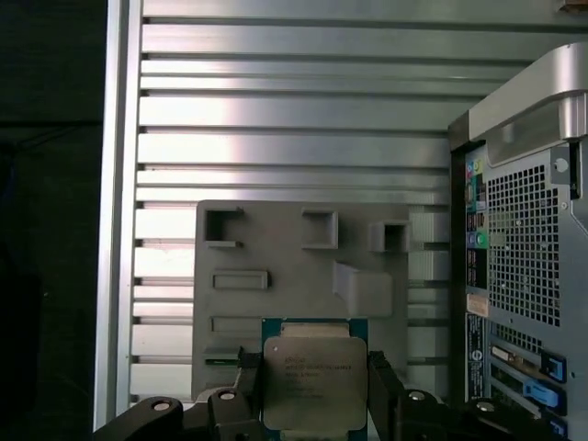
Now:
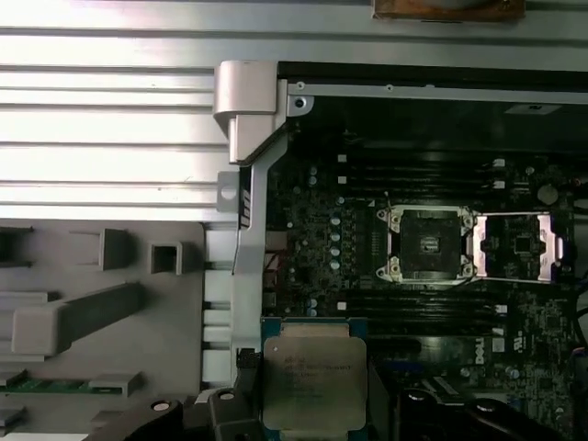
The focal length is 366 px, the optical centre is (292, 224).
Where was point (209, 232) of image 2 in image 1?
[413, 214]
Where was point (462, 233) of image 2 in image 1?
out of view
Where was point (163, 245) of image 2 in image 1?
[391, 224]
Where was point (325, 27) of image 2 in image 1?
[515, 20]
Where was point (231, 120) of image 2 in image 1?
[567, 99]
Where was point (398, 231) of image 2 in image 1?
out of view
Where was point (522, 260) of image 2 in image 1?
out of view
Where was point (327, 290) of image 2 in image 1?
hidden
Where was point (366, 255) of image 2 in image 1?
hidden
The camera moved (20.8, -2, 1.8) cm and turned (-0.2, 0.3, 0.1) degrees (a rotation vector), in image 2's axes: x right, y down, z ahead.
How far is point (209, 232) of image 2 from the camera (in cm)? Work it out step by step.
Same point in image 1: (413, 214)
Lens distortion: small
Without the rotation = (413, 214) rotated by (0.2, -0.3, -0.1) degrees = (411, 213)
Parallax in x = 411 − 209 = 202 px
Pixels from centre = 411 − 292 = 119 px
Depth = (focal length × move right − pixels from centre × move ahead) / parallax = (366 × 20.8 − 119 × 1.8) / 202 = (7612.8 − 214.2) / 202 = 7398.6 / 202 = 36.6 cm
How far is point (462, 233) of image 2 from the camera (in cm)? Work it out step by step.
Same point in image 1: out of view, so can't triangulate
Depth by eye ≈ 34.9 cm
